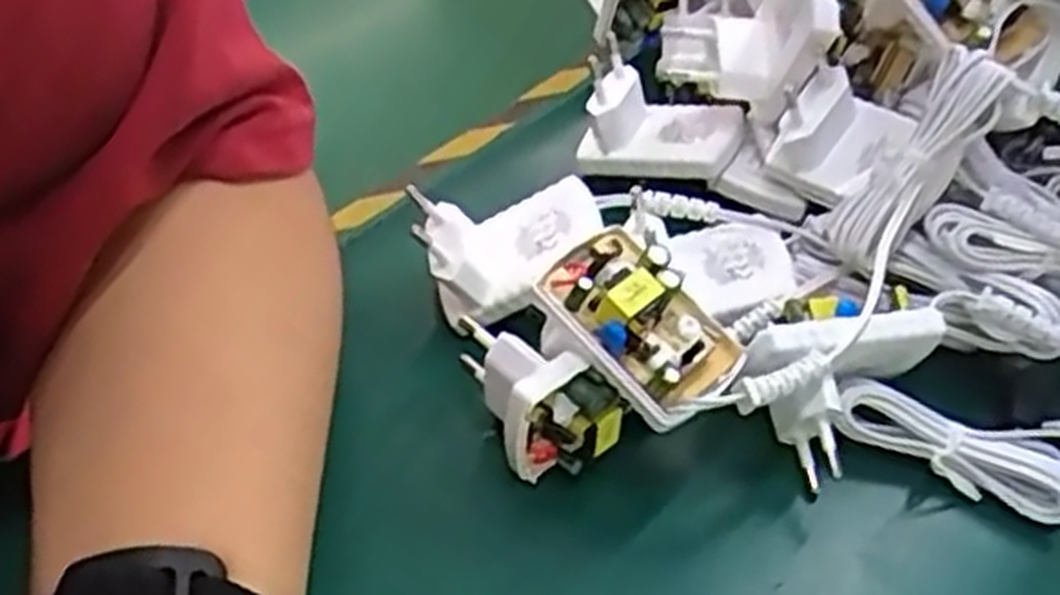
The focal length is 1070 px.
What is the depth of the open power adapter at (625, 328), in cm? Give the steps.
Edges: (563, 254), (702, 409)
Actual size ≈ 6.1 cm
Apparent size = √((702 - 563)² + (409 - 254)²) = 208 px
Depth = focal length · actual size / apparent size = 1070 · 6.1 / 208 = 31.4 cm
